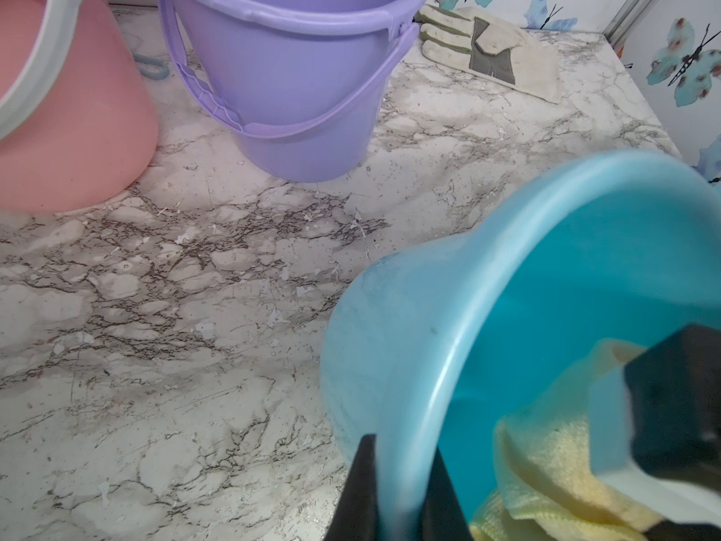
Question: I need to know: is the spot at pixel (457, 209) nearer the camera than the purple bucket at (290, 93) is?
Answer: No.

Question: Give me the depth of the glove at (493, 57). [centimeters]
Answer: It's about 47.2 cm away.

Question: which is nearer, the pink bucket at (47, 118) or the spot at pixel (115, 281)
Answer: The pink bucket at (47, 118) is nearer.

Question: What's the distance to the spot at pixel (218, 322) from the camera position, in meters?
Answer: I'd say 0.283 m.

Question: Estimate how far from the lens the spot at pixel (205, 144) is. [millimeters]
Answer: The camera is 345 mm from the spot at pixel (205, 144).

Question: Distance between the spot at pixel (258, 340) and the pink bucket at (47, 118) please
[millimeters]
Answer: 196 mm

